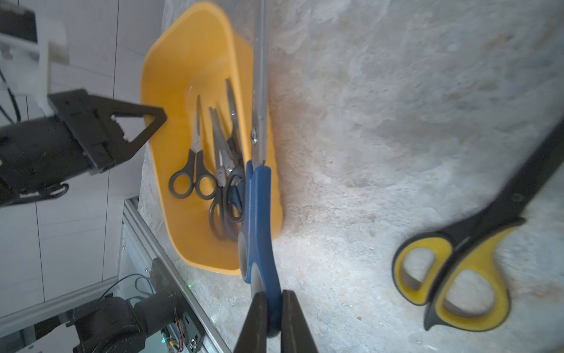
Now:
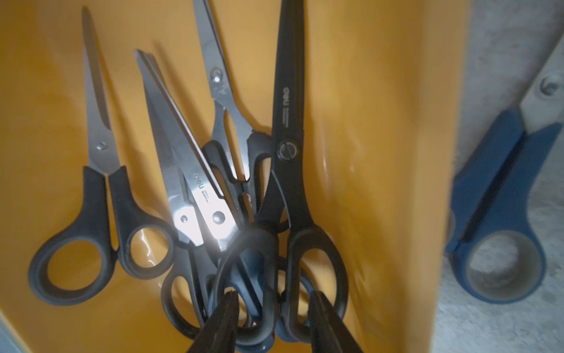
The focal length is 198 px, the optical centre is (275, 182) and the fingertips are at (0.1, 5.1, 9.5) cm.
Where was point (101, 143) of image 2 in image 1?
[196, 140]
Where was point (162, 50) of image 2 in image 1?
[219, 107]
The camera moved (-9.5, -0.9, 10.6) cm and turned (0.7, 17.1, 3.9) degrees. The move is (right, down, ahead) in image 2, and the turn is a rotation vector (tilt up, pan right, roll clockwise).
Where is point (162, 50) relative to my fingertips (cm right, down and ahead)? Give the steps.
In image 1: (219, 107)
Lens distortion: small
With the camera's turn undone = (219, 107) rotated by (-0.7, -17.1, -3.9) degrees = (141, 106)
Shift in y = 106 - 50 = 56 px
Pixels from centre = 106 - 182 = -76 px
Depth = (focal length * move down - pixels from centre * move ahead) / shift = (198 * (-0.9) - (-76) * 10.6) / 56 = (-178.2 - (-805.6)) / 56 = 627.4 / 56 = 11.2 cm
Right of the camera ~ -6.4 cm
Down from the camera ~ -7.0 cm
From the fingertips = (right, down, depth) - fingertips = (-6.4, -7.0, 11.2) - (0.1, 5.1, 9.5) = (-6.5, -12.1, 1.7) cm
Between the fingers? no
